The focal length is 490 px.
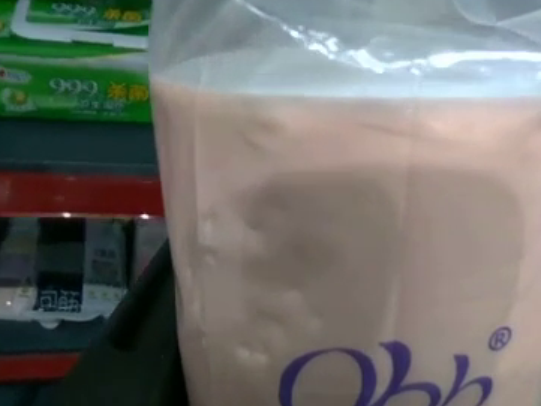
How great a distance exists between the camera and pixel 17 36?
40.4cm

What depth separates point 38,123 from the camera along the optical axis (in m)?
0.447

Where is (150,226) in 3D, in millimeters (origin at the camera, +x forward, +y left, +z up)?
(845, 199, -41)

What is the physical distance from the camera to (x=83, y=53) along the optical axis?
1.341 feet

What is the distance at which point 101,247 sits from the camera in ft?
2.652

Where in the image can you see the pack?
[390, 238]

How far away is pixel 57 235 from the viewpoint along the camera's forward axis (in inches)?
31.17

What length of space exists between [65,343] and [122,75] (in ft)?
1.638

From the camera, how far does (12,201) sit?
1.401ft

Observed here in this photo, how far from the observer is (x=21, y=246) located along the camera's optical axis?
799 millimetres

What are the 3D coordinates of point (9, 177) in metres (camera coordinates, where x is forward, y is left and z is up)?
(0.416, 0.207, 0.020)

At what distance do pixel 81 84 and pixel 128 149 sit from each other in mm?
62

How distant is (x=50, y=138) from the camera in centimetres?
43.8
